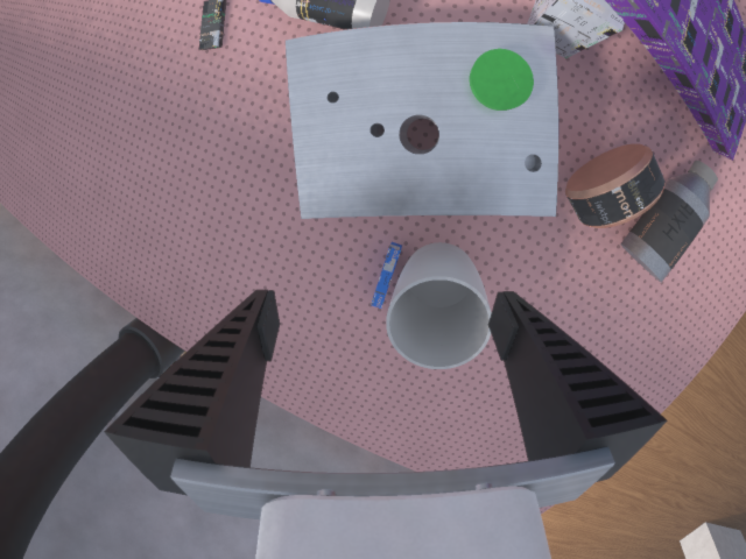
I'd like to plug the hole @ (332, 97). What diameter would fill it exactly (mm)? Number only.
9

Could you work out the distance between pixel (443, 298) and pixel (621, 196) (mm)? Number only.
195

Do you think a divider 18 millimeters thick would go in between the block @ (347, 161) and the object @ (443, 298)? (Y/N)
Y

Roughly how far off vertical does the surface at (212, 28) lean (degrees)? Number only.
89

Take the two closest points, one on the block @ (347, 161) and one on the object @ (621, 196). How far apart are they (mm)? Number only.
19

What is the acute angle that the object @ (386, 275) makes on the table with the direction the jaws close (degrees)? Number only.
75

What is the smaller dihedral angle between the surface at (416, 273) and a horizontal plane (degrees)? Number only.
89

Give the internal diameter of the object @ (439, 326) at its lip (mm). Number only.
74

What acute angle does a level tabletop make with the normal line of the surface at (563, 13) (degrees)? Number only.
0

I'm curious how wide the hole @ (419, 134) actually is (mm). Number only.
29

